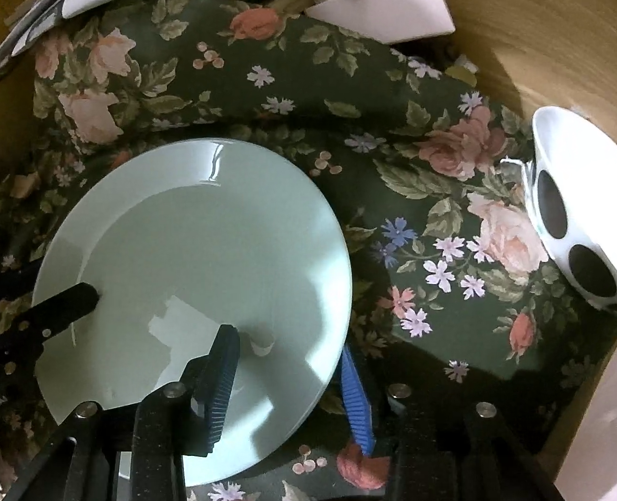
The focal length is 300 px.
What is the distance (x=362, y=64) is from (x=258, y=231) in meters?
0.091

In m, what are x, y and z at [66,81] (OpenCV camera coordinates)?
(-0.147, -0.110, 0.115)

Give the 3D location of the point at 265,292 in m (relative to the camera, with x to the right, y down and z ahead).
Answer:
(-0.019, 0.019, 0.131)

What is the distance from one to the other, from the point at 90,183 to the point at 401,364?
0.788 ft

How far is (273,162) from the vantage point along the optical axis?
137mm

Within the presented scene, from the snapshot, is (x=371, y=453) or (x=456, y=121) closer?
(x=371, y=453)

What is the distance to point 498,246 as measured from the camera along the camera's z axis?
13.0cm

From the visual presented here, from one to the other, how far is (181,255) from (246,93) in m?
0.088

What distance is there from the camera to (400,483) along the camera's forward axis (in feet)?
0.145

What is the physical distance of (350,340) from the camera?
105 millimetres

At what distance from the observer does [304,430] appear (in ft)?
0.346

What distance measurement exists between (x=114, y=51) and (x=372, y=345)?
0.192 meters

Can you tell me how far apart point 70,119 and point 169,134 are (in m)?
0.081

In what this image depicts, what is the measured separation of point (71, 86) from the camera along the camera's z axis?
11.8 centimetres

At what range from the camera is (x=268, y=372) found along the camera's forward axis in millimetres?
114

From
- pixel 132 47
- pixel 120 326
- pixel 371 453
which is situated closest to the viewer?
pixel 371 453

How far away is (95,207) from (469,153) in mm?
224

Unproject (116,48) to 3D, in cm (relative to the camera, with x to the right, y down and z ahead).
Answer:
(-9.5, -10.7, 10.2)

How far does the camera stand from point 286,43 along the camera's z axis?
10.2 cm

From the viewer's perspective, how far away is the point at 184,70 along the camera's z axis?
11.3 centimetres

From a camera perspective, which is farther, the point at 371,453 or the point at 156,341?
the point at 156,341

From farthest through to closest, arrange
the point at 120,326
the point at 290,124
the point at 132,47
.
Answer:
1. the point at 290,124
2. the point at 120,326
3. the point at 132,47

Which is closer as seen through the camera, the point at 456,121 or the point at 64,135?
the point at 456,121
